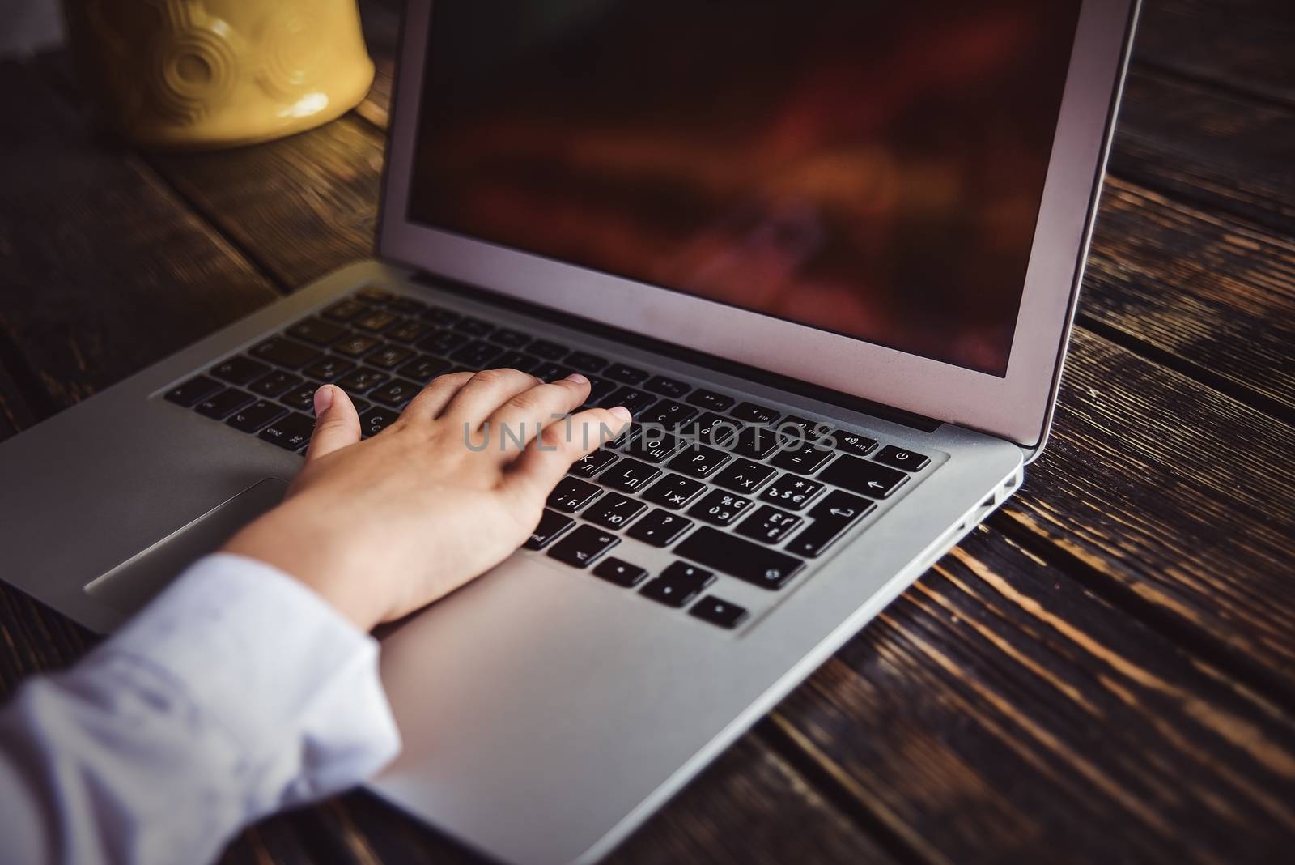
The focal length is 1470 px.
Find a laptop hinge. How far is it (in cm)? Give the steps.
Location: (685, 352)
Opposite edges: (413, 279), (938, 426)
Apparent span = √((938 - 413)² + (426 - 279)²) = 545 px
True span ≈ 21.5 cm
Depth = focal length × true span / apparent span = 1470 × 21.5 / 545 = 58.0 cm
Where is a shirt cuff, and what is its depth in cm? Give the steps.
Location: (269, 677)
Opposite edges: (168, 590), (375, 771)
Apparent span = √((375 - 168)² + (771 - 590)²) = 275 px
True span ≈ 7.8 cm
Depth = focal length × true span / apparent span = 1470 × 7.8 / 275 = 41.7 cm
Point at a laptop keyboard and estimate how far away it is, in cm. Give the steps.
Location: (614, 490)
Opposite edges: (215, 365), (858, 521)
Apparent span = √((858 - 215)² + (521 - 365)²) = 662 px
True span ≈ 23.8 cm
Depth = focal length × true span / apparent span = 1470 × 23.8 / 662 = 52.8 cm
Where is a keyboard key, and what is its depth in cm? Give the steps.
Location: (740, 557)
Opposite edges: (680, 543), (798, 573)
Apparent span = √((798 - 680)² + (573 - 543)²) = 122 px
True span ≈ 4.0 cm
Depth = focal length × true span / apparent span = 1470 × 4.0 / 122 = 48.2 cm
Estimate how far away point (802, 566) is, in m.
0.47
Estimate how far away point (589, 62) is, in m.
0.60
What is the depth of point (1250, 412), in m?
0.56
